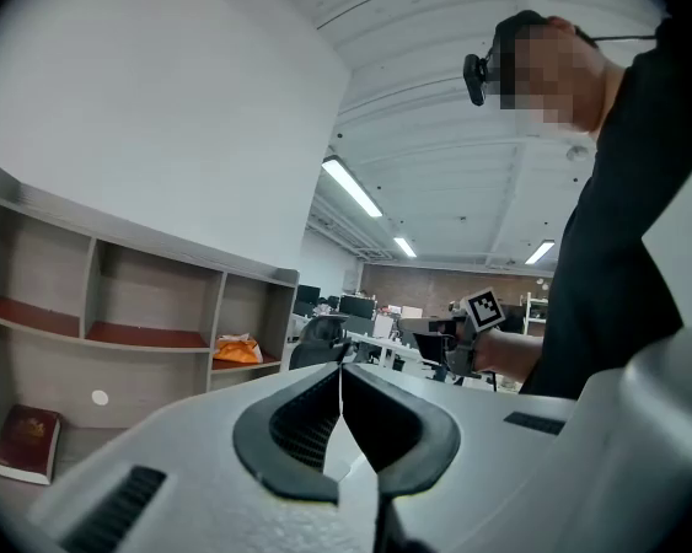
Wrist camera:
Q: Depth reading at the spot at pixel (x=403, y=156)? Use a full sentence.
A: Measured from the camera, the spot at pixel (x=403, y=156) is 1.90 m away.
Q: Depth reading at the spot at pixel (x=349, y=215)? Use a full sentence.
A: Measured from the camera, the spot at pixel (x=349, y=215) is 3.68 m away.
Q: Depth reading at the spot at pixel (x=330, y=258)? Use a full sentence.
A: Measured from the camera, the spot at pixel (x=330, y=258) is 4.53 m away.
